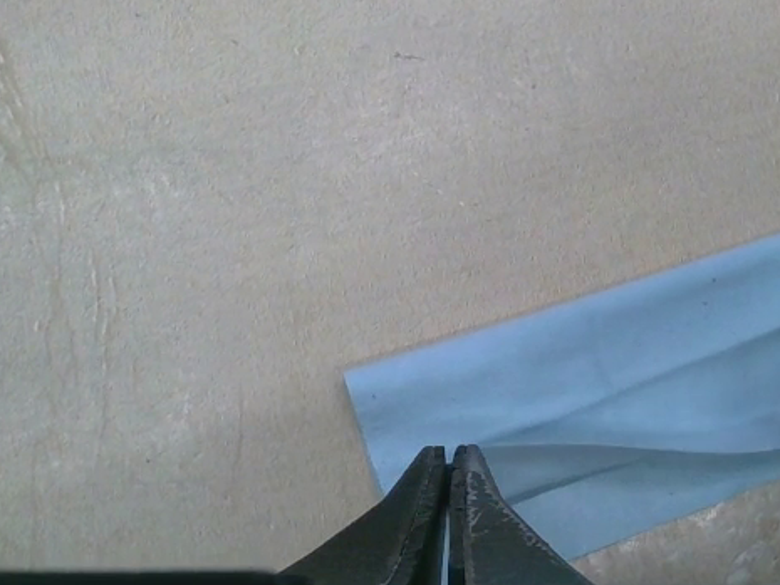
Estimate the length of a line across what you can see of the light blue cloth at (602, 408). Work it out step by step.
Actual span: about 6.7 cm
Endpoints: (568, 302), (641, 530)
Span in the image = sqrt((641 - 568)^2 + (530 - 302)^2) = 239 px
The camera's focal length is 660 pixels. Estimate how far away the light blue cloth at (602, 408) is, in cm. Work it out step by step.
Depth = focal length * actual span / span in the image = 660 * 6.7 / 239 = 18.5 cm
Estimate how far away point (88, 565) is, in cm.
15.5
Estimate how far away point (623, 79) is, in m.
0.192
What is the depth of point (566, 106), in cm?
18.8
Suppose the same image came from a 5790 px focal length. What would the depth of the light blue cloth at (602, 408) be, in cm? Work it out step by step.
Depth = focal length * actual span / span in the image = 5790 * 6.7 / 239 = 162.3 cm
